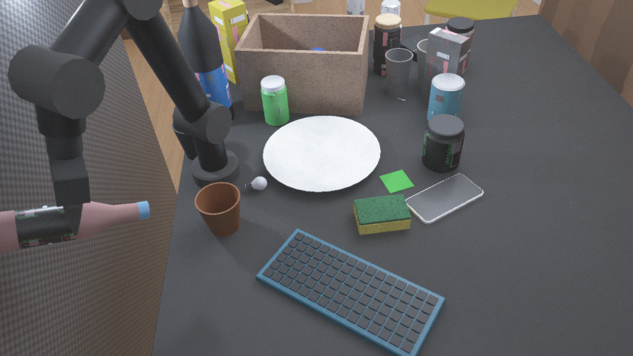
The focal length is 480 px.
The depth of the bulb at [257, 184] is one thousand six millimetres.
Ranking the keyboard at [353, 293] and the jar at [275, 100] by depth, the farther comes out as the jar.
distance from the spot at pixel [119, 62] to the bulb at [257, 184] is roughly seven hundred thirty-two millimetres
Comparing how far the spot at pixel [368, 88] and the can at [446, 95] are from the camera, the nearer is the can at [446, 95].
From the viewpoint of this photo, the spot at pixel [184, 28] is one thousand thirty-four millimetres away.
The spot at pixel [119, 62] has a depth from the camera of one thousand four hundred forty-four millimetres.
